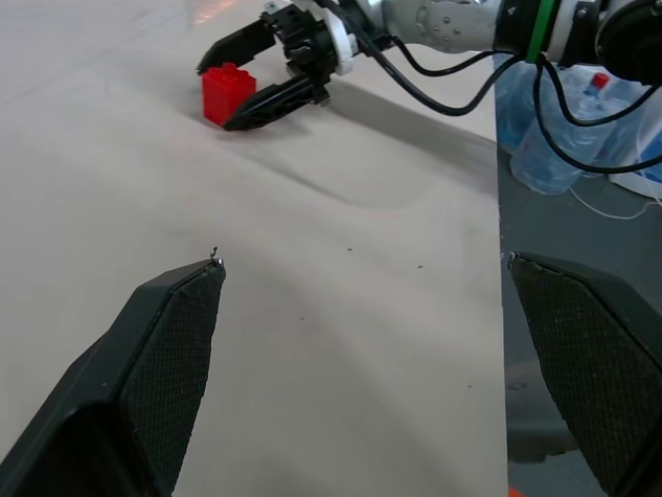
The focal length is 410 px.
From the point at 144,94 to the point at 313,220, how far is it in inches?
8.38

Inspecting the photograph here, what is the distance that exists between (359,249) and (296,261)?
43mm

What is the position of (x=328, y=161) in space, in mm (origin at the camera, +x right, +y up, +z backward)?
(-2, 70, -335)

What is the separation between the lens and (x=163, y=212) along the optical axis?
0.890 feet

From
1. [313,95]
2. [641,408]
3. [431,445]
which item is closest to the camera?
[641,408]

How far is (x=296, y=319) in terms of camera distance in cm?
22.7

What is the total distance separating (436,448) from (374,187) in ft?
0.627

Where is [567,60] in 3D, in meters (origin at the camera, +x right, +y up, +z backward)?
(0.179, 0.143, -0.309)

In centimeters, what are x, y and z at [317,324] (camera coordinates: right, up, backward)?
(-0.7, -4.2, -22.6)

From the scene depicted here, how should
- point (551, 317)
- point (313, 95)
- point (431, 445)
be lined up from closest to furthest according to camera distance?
point (551, 317), point (431, 445), point (313, 95)

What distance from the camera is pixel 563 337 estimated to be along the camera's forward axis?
3.14 inches

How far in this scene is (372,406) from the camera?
0.199m

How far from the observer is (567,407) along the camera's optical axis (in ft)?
0.256

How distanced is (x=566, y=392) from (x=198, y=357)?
0.237 feet

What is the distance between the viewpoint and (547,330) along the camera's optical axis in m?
0.086

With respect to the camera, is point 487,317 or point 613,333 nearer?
point 613,333

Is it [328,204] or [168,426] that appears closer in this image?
[168,426]

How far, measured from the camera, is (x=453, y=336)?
0.769 ft

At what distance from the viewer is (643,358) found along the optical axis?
0.060 meters

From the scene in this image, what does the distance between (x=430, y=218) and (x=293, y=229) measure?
103 mm

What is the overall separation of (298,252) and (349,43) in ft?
0.560

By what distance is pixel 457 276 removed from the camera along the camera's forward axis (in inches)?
10.54

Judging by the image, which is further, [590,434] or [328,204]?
[328,204]
